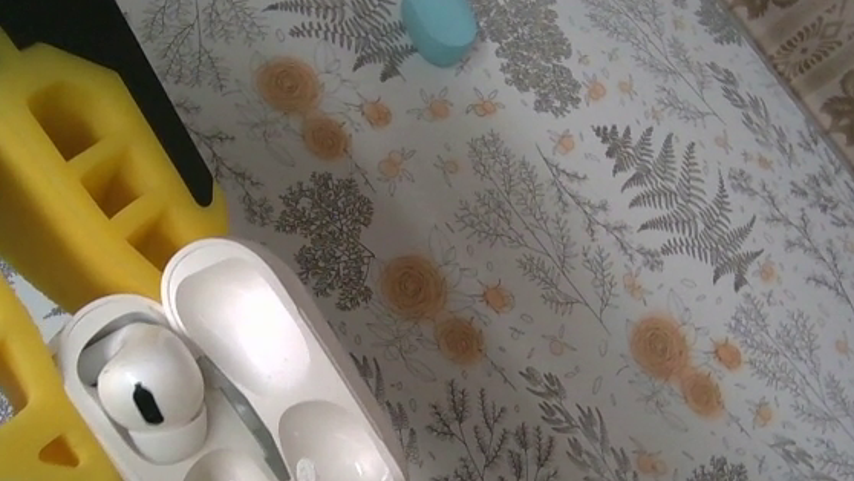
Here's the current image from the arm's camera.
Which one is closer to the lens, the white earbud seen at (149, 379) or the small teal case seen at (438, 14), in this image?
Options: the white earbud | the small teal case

the white earbud

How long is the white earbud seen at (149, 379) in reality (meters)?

0.023 m

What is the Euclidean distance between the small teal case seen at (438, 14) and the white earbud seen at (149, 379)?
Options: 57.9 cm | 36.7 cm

36.7 cm

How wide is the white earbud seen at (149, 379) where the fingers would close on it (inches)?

0.6 in

